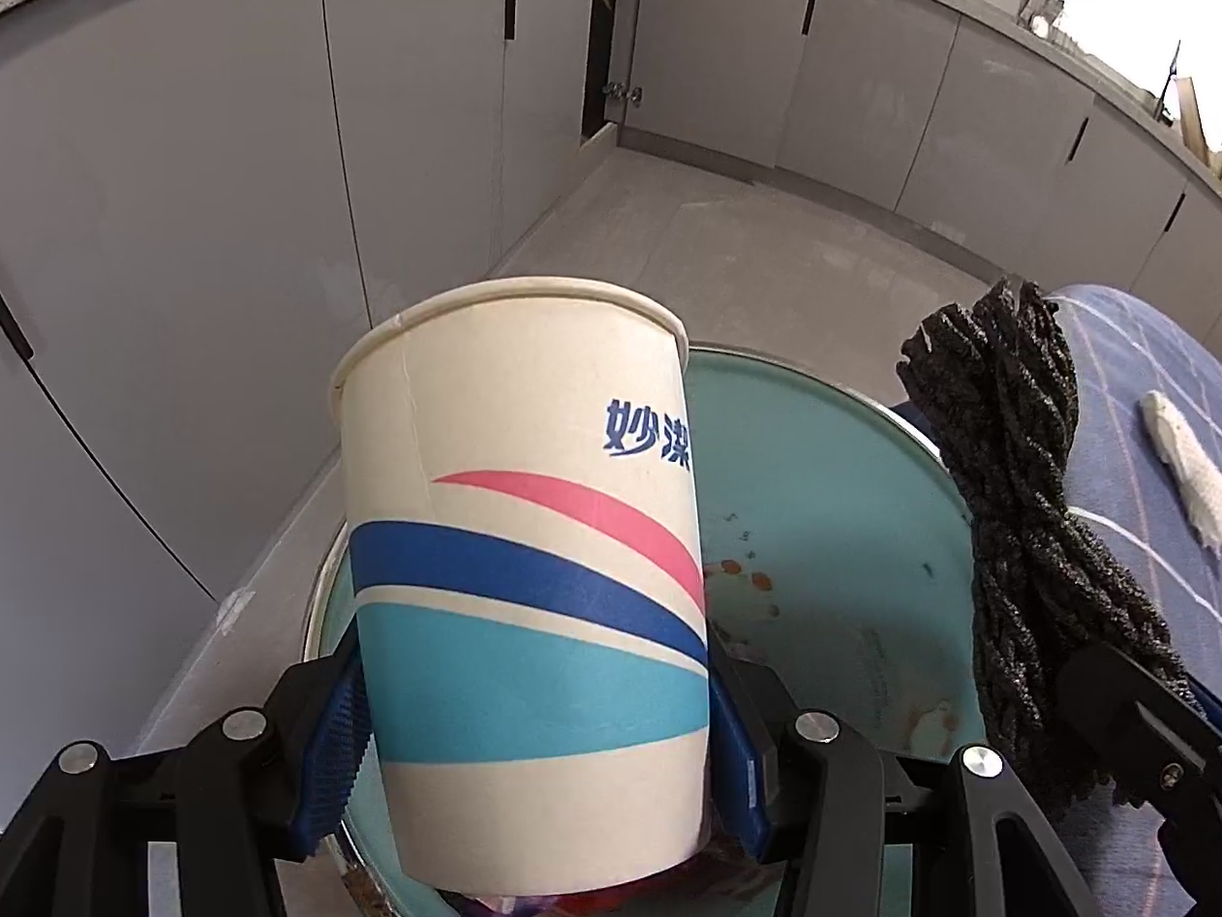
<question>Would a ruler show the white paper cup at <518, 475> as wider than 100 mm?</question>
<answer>nope</answer>
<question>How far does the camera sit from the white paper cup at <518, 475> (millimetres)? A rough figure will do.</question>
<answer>approx. 79 mm</answer>
